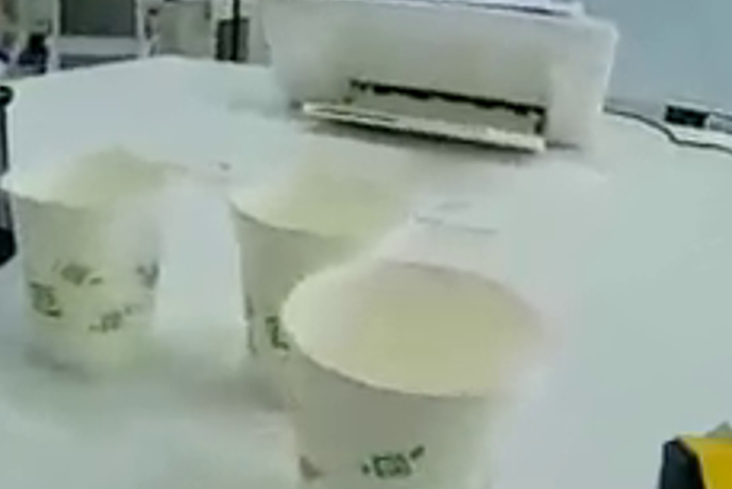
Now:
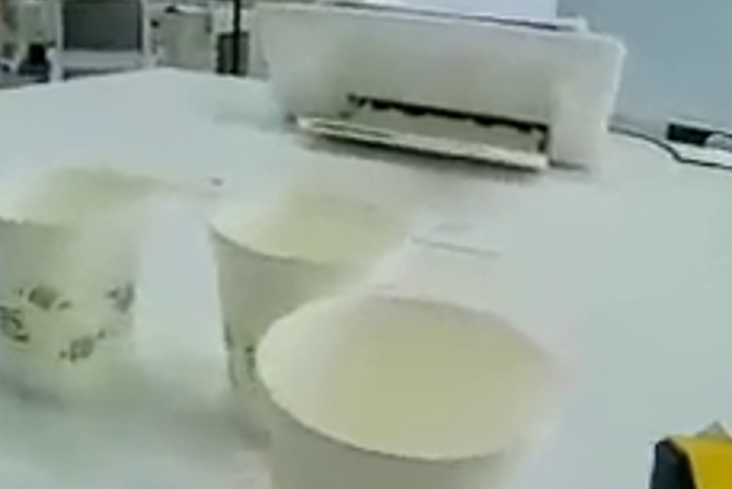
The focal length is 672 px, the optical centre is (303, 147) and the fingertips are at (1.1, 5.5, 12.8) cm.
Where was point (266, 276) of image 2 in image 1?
[277, 250]
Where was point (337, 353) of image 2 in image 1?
[353, 311]
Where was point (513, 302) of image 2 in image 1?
[510, 272]
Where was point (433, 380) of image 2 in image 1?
[437, 334]
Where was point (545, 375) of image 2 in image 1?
[538, 331]
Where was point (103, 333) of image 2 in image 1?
[130, 309]
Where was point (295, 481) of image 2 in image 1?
[316, 427]
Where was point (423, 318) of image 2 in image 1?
[428, 281]
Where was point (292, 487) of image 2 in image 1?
[313, 433]
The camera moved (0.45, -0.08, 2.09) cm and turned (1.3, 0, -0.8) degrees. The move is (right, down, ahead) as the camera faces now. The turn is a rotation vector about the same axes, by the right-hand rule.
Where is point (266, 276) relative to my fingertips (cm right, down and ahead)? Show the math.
Same point in image 1: (277, 250)
Lens distortion: too large to triangulate
Estimated depth ≈ 21.3 cm
Right of the camera = (x - centre x) * depth / focal length = (266 - 303) * 21.3 / 672 = -1.2 cm
Down from the camera = (y - centre y) * depth / focal length = (276 - 147) * 21.3 / 672 = 4.1 cm
Offset = (right, down, depth) - fingertips = (-1.2, 4.1, 21.3) - (1.1, 5.5, 12.8) = (-2.3, -1.4, 8.5) cm
Between the fingers? no
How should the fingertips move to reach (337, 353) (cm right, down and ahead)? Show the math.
Same point in image 1: (353, 311)
Lens distortion: too large to triangulate
Estimated depth ≈ 15.9 cm
Right of the camera = (x - centre x) * depth / focal length = (337 - 303) * 15.9 / 672 = 0.8 cm
Down from the camera = (y - centre y) * depth / focal length = (353 - 147) * 15.9 / 672 = 4.9 cm
Offset = (right, down, depth) - fingertips = (0.8, 4.9, 15.9) - (1.1, 5.5, 12.8) = (-0.3, -0.6, 3.1) cm
Between the fingers? no
